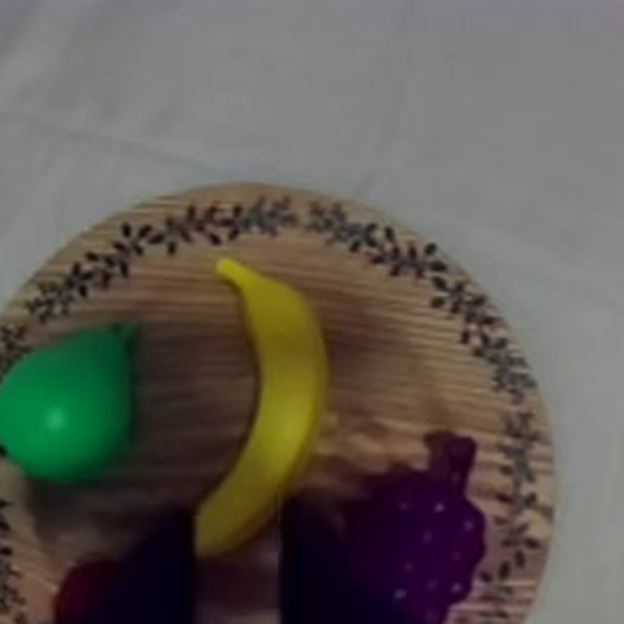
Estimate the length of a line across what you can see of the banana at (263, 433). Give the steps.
Real span ≈ 11.9 cm
Edges: (256, 530), (275, 281)
Span in the image = √((275 - 256)² + (530 - 281)²) = 250 px
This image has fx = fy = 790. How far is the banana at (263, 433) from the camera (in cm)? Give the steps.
Distance = focal length · real span / span in the image = 790 · 11.9 / 250 = 37.6 cm
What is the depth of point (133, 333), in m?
0.395
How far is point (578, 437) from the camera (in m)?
0.386
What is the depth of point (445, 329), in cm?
38.6
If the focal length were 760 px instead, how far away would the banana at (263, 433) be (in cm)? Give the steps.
Distance = focal length · real span / span in the image = 760 · 11.9 / 250 = 36.2 cm
